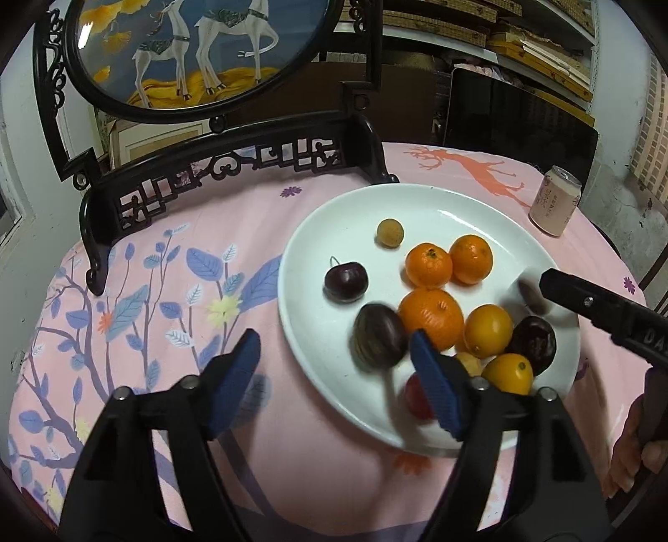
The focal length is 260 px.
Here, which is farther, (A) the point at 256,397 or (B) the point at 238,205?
(B) the point at 238,205

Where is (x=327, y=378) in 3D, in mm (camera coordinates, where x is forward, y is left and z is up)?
(126, 3, -60)

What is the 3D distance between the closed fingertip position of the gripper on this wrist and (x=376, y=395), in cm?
5.1

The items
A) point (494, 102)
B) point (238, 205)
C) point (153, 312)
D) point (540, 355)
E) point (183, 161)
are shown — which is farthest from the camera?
point (494, 102)

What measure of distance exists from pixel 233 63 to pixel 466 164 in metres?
0.406

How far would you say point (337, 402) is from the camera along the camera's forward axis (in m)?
0.111

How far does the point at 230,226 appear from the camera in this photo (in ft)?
0.842

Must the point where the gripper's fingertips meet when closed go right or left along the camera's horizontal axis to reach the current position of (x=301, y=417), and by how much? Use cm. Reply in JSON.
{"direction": "left", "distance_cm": 1.9}

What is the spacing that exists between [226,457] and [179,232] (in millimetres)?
228

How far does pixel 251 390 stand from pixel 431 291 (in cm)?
13.1

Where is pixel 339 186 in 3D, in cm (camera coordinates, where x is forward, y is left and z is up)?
(31.3, -0.7, 9.9)

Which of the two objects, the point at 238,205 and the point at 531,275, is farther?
the point at 238,205

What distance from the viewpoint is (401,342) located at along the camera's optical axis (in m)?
0.133

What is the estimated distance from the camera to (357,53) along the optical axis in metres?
0.743

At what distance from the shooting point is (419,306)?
0.146 metres

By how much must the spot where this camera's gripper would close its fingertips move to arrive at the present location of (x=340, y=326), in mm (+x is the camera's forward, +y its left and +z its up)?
(43, -5, -8)

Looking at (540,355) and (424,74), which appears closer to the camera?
(540,355)

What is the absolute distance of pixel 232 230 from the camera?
252 millimetres

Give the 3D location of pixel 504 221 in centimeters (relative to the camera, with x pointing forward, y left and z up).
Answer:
(23.1, -18.4, 4.7)

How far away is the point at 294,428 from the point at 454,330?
114 mm

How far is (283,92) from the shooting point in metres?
0.792

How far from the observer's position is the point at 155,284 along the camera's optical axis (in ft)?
0.649

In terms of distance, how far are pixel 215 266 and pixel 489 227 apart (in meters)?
0.280

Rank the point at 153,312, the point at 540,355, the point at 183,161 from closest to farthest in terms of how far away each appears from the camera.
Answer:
the point at 540,355
the point at 153,312
the point at 183,161

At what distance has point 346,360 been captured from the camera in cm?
15.3

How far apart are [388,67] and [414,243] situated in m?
0.874

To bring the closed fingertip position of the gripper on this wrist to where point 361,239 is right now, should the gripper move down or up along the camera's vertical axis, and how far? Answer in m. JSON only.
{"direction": "up", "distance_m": 0.058}
